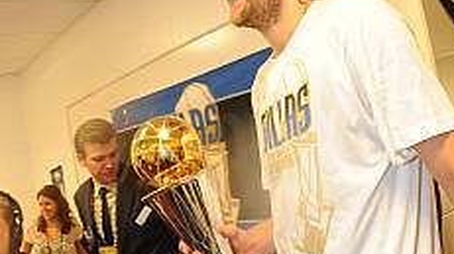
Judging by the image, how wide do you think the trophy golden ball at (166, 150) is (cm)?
18 cm
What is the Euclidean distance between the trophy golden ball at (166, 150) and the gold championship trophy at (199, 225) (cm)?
22 cm
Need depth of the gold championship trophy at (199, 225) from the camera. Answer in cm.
166 cm
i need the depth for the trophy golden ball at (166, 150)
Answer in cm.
161 cm
